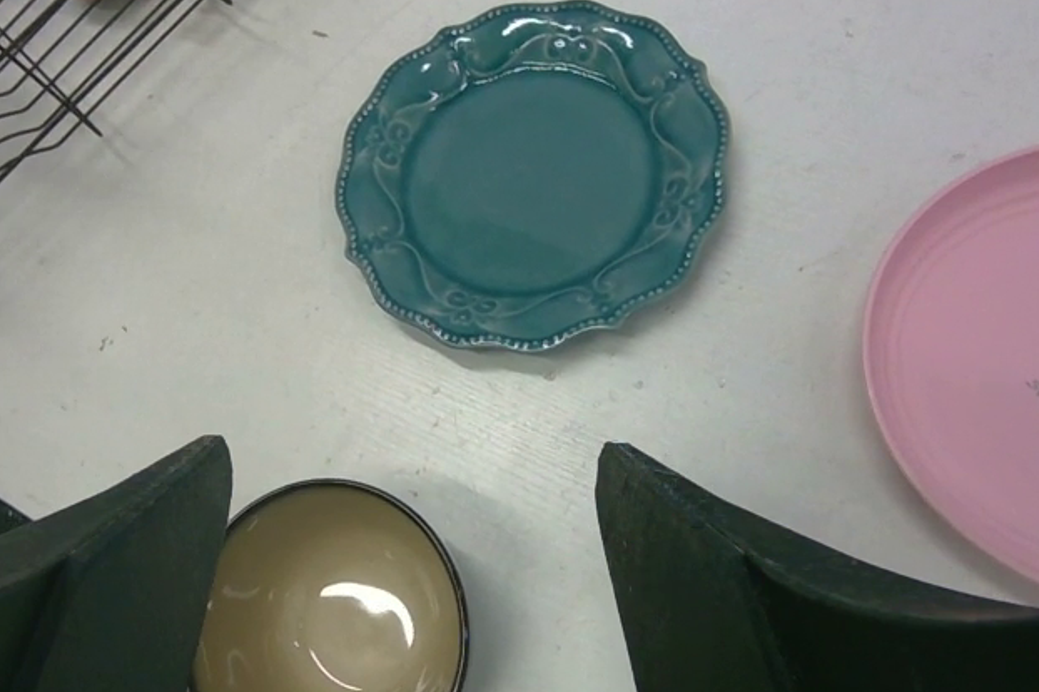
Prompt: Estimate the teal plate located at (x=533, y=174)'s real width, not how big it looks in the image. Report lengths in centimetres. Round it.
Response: 20 centimetres

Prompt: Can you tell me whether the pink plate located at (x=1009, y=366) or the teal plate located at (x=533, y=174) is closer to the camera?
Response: The pink plate

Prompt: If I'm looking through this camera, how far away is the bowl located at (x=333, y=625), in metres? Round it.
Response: 0.34 metres

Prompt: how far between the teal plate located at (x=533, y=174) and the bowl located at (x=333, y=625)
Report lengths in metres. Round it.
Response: 0.25 metres

